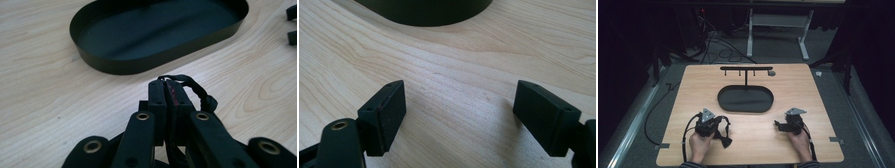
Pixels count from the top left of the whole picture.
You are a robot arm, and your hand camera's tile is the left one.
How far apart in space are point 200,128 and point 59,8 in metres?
0.34

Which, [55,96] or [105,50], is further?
[105,50]

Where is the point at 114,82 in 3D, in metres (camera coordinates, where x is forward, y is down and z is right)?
(0.198, -0.003, -0.044)

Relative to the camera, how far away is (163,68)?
0.21 meters

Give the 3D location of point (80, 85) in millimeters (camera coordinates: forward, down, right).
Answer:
(194, 1, -87)

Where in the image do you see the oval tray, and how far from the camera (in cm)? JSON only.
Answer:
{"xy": [157, 33], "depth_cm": 24.9}

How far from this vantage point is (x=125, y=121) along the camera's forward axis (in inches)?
6.65

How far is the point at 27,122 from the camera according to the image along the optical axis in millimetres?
166

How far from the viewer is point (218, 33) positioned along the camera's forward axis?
0.723ft

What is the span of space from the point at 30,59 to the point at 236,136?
28.3cm

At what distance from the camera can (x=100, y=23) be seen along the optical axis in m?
0.26

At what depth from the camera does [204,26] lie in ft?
0.86

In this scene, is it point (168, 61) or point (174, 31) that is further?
point (174, 31)

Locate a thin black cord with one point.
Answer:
[196,90]

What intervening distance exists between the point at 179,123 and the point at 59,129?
142mm

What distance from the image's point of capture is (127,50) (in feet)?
0.74

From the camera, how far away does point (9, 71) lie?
203 mm

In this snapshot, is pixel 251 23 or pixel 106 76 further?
pixel 251 23

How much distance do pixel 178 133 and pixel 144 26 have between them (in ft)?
0.71
